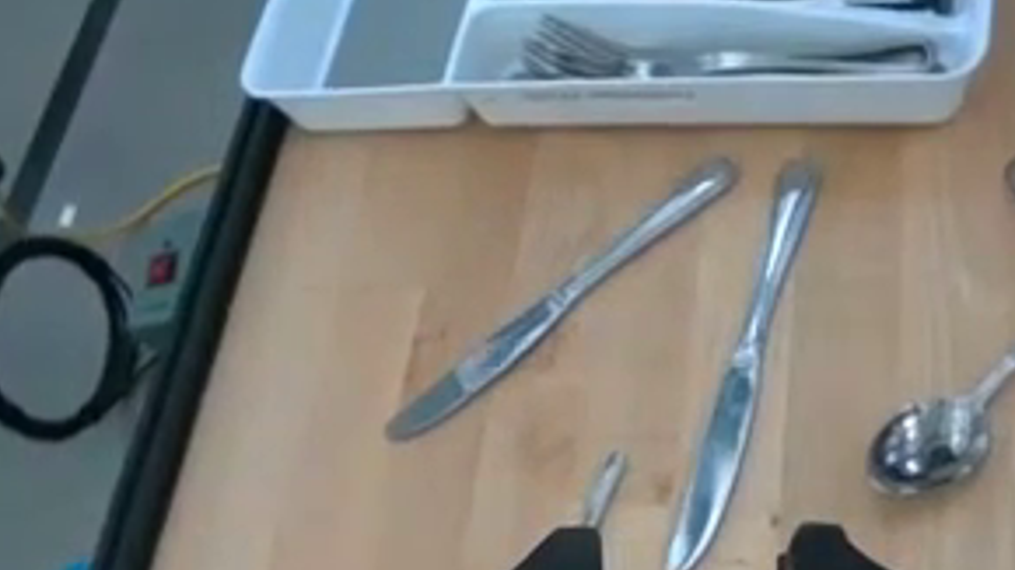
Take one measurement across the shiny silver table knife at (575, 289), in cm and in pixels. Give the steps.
True size ≈ 21.1 cm
Edges: (394, 439), (729, 163)
Size in pixels = √((729 - 394)² + (439 - 163)²) = 434 px
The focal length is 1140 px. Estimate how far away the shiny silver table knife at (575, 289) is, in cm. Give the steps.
Depth = focal length × true size / size in pixels = 1140 × 21.1 / 434 = 55.4 cm
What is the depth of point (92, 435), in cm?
168.8
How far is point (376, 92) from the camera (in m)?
0.591
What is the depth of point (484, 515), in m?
0.513
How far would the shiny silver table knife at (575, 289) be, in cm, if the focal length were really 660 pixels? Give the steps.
Depth = focal length × true size / size in pixels = 660 × 21.1 / 434 = 32.1 cm
